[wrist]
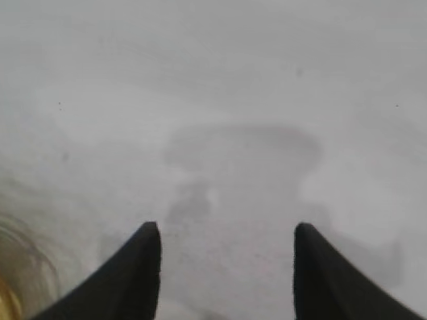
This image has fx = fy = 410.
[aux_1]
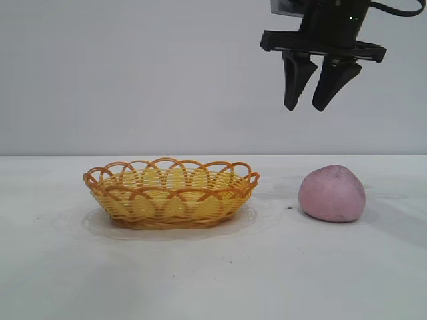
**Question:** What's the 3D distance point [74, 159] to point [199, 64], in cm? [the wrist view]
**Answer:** 9.0

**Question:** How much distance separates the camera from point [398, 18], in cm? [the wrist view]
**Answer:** 23.0

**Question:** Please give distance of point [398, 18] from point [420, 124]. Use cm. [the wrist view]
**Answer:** 6.2

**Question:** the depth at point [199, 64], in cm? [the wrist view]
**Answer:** 23.9

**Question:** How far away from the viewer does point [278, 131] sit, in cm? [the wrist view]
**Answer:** 23.1

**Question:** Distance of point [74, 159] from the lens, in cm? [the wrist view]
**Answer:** 24.0

